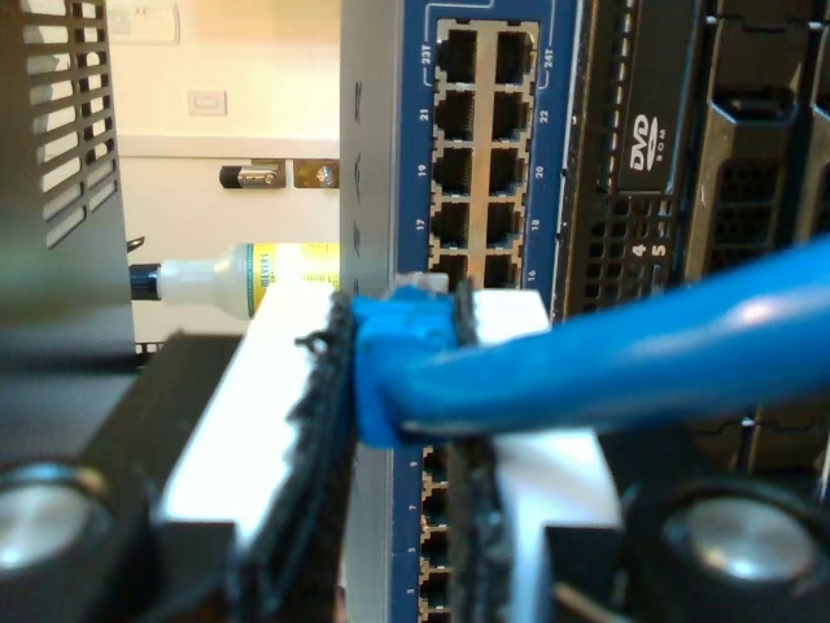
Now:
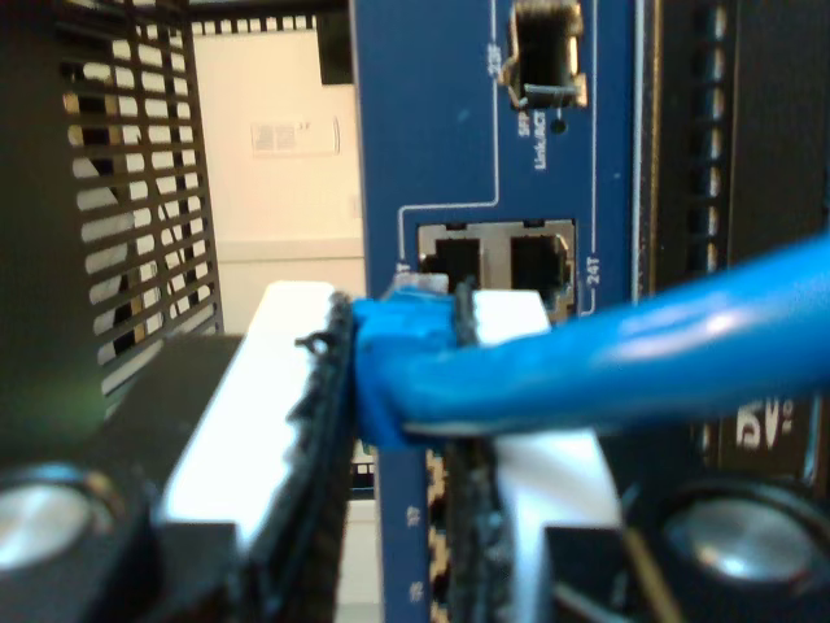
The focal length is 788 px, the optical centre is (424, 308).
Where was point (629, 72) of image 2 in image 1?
out of view
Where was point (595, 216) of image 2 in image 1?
[553, 20]
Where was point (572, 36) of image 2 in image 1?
out of view
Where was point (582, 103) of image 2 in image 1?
out of view
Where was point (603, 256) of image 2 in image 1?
[556, 49]
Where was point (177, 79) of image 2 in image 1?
out of view
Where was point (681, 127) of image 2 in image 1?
out of view
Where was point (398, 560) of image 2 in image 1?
[407, 260]
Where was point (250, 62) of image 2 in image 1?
out of view
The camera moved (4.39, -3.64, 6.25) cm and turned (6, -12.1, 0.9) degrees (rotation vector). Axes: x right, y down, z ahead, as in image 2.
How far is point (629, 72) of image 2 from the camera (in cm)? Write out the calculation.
Match in image 1: out of view, so can't triangulate
Depth ≈ 12.3 cm
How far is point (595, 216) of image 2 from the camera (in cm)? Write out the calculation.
Match in image 1: (553, 20)
Lens distortion: small
Without the rotation = (553, 20) rotated by (-6, 12.1, -0.9) degrees = (721, 94)
Shift in x = 721 - 595 = 126 px
Pixels from centre = 721 - 424 = 297 px
Depth = (focal length · move right - pixels from centre · move ahead) / shift = (788 · 4.39 - 297 · 6.25) / 126 = (3459.32 - 1856.25) / 126 = 1603.07 / 126 = 12.7 cm
